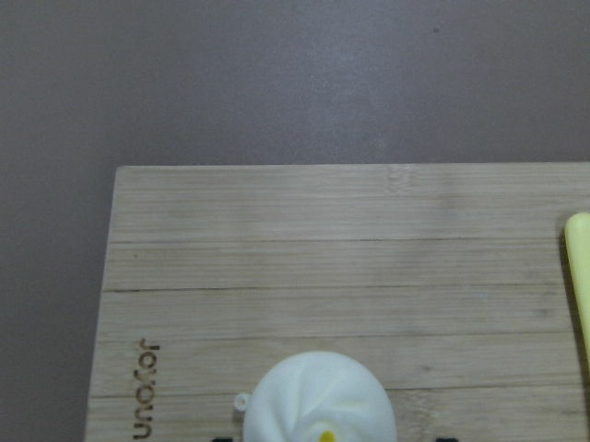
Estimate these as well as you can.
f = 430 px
Can you tell how far the bun at (318, 401) is from the camera?
[A] 10 cm
[B] 7 cm
[C] 16 cm
C
Tell me the distance from the viewpoint to the spot at (290, 212).
[A] 39 cm
[B] 21 cm
B
Taking depth into account, what's the distance between the bun at (318, 401) and the spot at (402, 305)?
[A] 7 cm
[B] 14 cm
A
